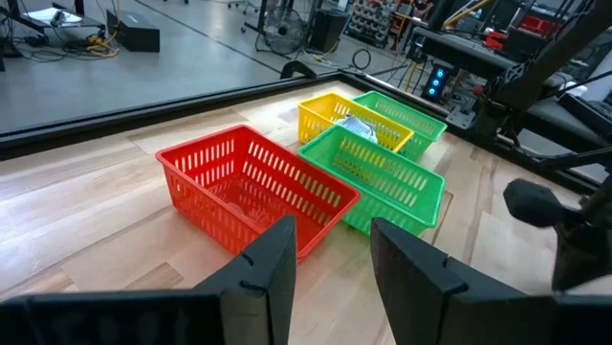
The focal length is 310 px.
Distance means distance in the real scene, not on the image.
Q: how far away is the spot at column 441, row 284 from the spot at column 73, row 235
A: 11.7 in
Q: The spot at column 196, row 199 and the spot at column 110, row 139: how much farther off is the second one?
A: 3.9 in
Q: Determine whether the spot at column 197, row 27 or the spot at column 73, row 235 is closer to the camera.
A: The spot at column 73, row 235
